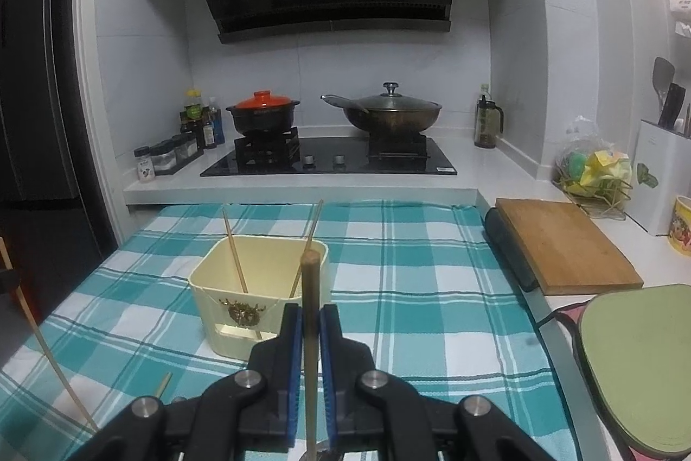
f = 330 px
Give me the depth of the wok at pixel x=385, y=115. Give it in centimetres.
88.5
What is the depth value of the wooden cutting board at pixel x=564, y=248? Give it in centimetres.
44.0
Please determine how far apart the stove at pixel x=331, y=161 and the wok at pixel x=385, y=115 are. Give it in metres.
0.216
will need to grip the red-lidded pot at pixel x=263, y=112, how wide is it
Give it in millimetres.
203
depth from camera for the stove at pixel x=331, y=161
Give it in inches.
39.0
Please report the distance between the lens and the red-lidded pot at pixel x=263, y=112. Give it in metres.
1.000
